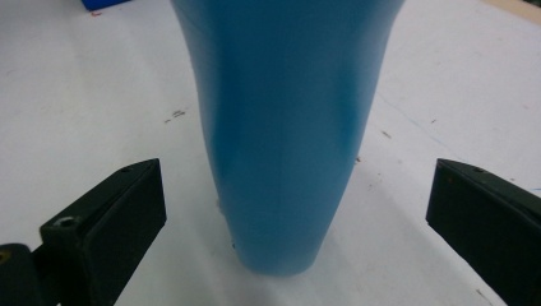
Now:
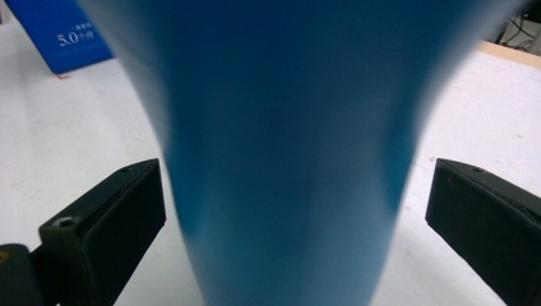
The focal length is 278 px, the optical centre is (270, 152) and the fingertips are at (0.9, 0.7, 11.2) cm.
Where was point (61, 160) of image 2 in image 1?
[100, 92]
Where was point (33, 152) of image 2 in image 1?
[77, 83]
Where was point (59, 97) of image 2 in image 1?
[93, 34]
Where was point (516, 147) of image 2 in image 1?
[517, 116]
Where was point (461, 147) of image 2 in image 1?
[463, 112]
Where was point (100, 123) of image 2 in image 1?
[131, 60]
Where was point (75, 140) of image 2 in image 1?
[111, 75]
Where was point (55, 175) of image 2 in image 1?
[95, 105]
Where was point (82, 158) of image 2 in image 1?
[117, 92]
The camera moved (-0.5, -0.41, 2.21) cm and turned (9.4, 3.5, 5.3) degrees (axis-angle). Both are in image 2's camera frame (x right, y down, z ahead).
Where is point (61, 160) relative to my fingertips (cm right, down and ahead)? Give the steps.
Match in image 1: (100, 92)
Lens distortion: small
Without the rotation = (100, 92) rotated by (-9.4, -3.5, -5.3) degrees = (76, 154)
Disparity in x = 76 - 61 = 15 px
Pixels from centre = 76 - 270 = -194 px
Depth = (focal length * move right - pixels from centre * move ahead) / disparity = (278 * (-0.5) - (-194) * 2.21) / 15 = (-139 - (-428.74)) / 15 = 289.74 / 15 = 19.3 cm
Right of the camera = (x - centre x) * depth / focal length = (61 - 270) * 19.3 / 278 = -14.5 cm
Down from the camera = (y - centre y) * depth / focal length = (160 - 152) * 19.3 / 278 = 0.6 cm
From the fingertips = (right, down, depth) - fingertips = (-14.5, 0.6, 19.3) - (0.9, 0.7, 11.2) = (-15.4, -0.1, 8.1) cm
Would the fingertips close on that exact spot? no
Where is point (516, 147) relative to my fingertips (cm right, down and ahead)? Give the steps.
Match in image 1: (517, 116)
Lens distortion: small
Without the rotation = (517, 116) rotated by (-9.4, -3.5, -5.3) degrees = (483, 142)
Disparity in x = 483 - 516 = -33 px
Pixels from centre = 483 - 270 = 213 px
Depth = (focal length * move right - pixels from centre * move ahead) / disparity = (278 * (-0.5) - 213 * 2.21) / (-33) = (-139 - 470.73) / (-33) = -609.73 / (-33) = 18.5 cm
Right of the camera = (x - centre x) * depth / focal length = (516 - 270) * 18.5 / 278 = 16.4 cm
Down from the camera = (y - centre y) * depth / focal length = (147 - 152) * 18.5 / 278 = -0.3 cm
From the fingertips = (right, down, depth) - fingertips = (16.4, -0.3, 18.5) - (0.9, 0.7, 11.2) = (15.5, -1.0, 7.3) cm
Would the fingertips close on that exact spot? no
